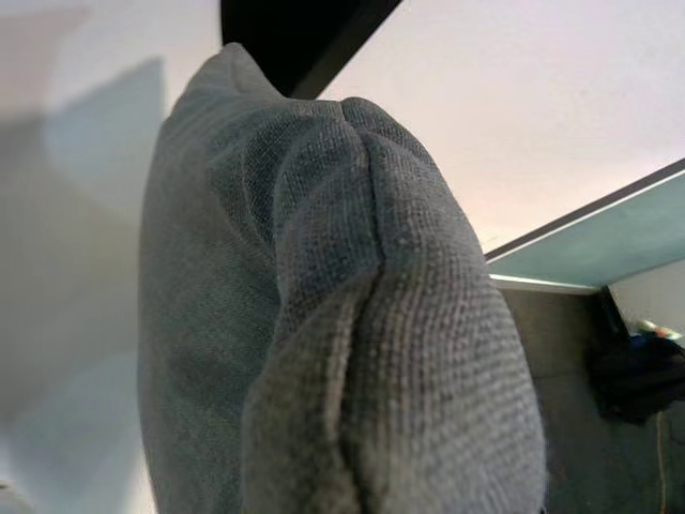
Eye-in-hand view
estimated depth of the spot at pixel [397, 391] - 2.5 inches
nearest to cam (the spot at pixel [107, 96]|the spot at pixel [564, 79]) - the spot at pixel [107, 96]
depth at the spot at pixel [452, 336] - 3.3 inches
